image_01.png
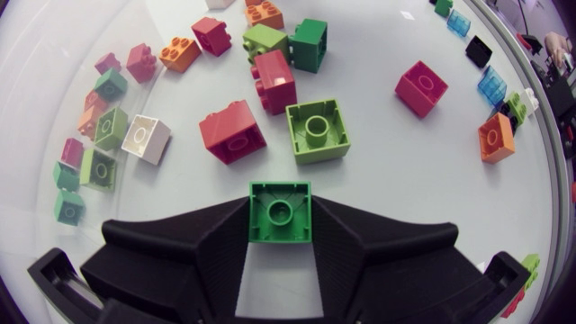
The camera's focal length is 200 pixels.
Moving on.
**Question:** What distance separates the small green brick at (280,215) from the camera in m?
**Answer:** 0.101 meters

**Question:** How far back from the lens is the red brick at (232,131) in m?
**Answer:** 0.108 meters

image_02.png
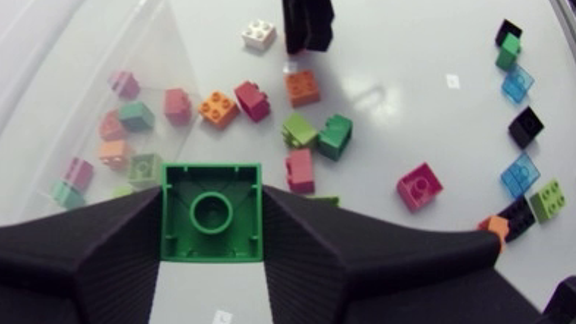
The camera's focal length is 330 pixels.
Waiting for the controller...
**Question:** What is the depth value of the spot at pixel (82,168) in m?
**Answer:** 0.196 meters

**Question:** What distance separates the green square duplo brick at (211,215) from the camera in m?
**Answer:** 0.103 meters

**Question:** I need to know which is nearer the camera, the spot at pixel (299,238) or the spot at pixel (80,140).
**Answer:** the spot at pixel (299,238)

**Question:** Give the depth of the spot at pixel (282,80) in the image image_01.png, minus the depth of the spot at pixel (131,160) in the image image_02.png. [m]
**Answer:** -0.138 meters

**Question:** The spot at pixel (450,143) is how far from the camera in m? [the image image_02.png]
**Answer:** 0.316 meters

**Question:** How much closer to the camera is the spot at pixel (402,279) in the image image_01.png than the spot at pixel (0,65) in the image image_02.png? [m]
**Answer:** 0.195 meters

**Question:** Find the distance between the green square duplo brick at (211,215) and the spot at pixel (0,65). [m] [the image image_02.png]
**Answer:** 0.309 meters

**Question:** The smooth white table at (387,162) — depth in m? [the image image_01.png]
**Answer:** 0.121 meters

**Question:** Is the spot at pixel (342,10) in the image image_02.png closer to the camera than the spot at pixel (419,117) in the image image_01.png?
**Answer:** no

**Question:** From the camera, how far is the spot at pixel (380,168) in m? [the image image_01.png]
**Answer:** 0.121 meters

